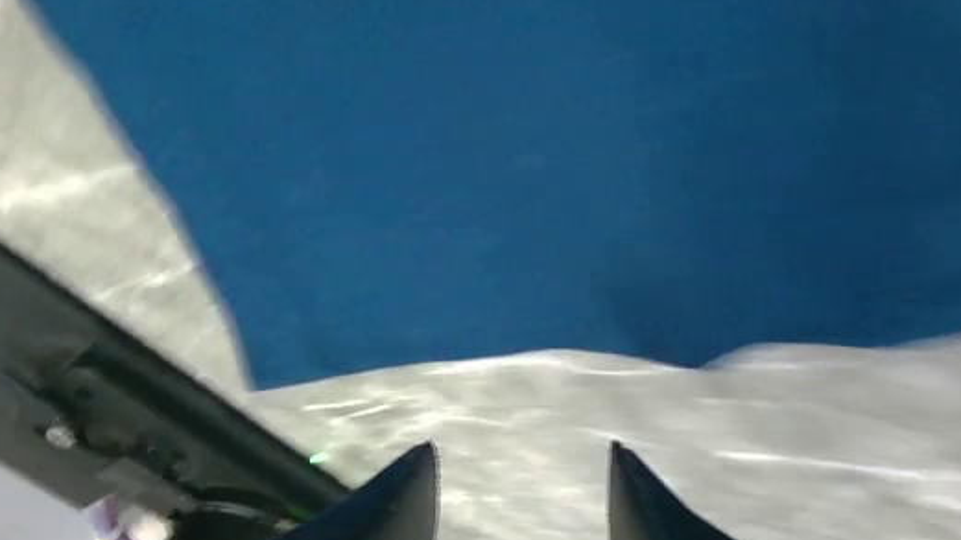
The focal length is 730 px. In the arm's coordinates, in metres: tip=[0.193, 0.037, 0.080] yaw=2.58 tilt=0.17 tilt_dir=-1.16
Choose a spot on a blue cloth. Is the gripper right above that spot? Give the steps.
Blue cloth: at (688, 146)
Going straight down, the gripper lands at: (565, 265)
Gap right in the image ≈ 0.028 m
Gap up in the image ≈ 0.039 m
Image right, in the arm's axes = (cos(yaw), sin(yaw)) = (cos(2.58), sin(2.58)) = (-0.846, 0.533)
Image up, in the arm's axes = (-sin(yaw), cos(yaw)) = (-0.533, -0.846)
Move = gap right · image right + gap up · image up = 0.028 · (-0.846, 0.533) + 0.039 · (-0.533, -0.846) = (-0.044, -0.018) m
Target = tip + move = (0.193, 0.037) + (-0.044, -0.018) = (0.149, 0.019) m
Length of the move = √((-0.044)² + (-0.018)²) = 0.048 m
Lined up (within 0.02 m)? 0.048 ≥ 0.02, so no
